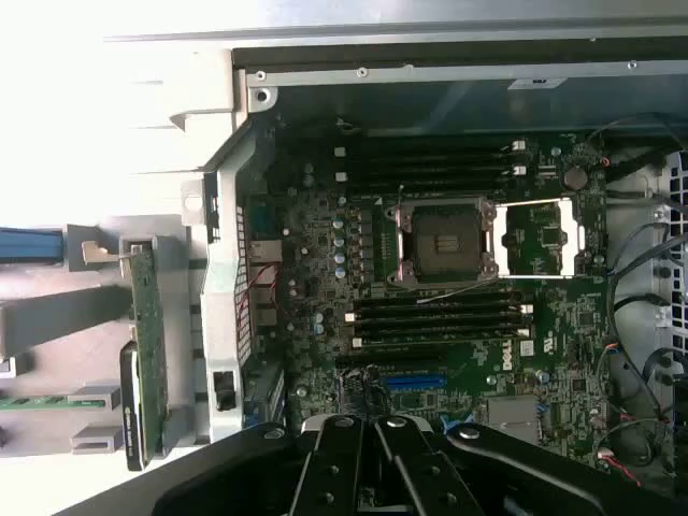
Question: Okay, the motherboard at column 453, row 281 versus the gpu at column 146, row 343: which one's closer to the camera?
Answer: gpu

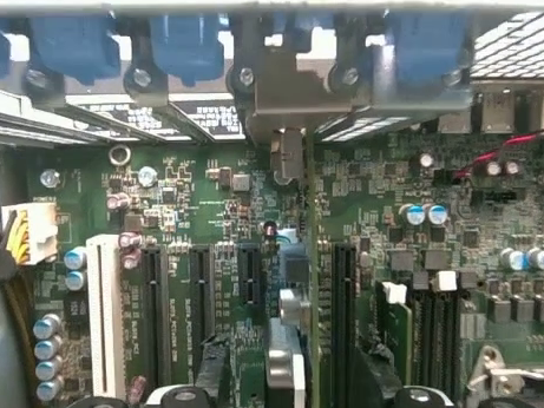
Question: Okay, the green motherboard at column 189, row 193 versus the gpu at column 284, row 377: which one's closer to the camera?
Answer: gpu

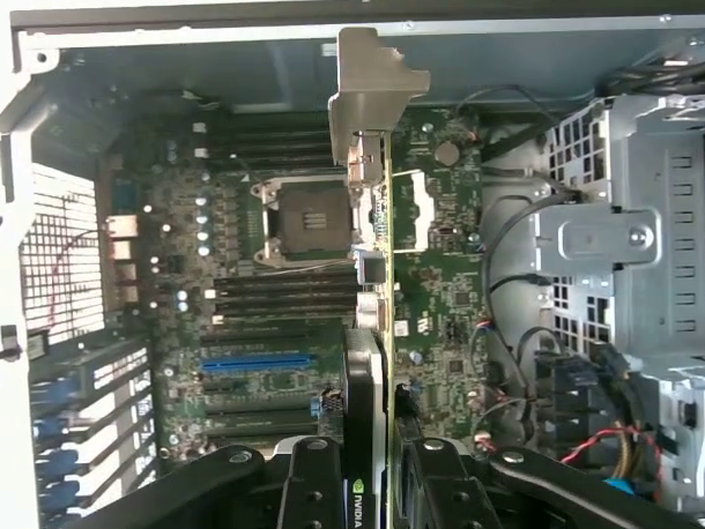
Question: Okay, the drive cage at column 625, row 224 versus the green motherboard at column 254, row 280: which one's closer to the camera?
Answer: drive cage

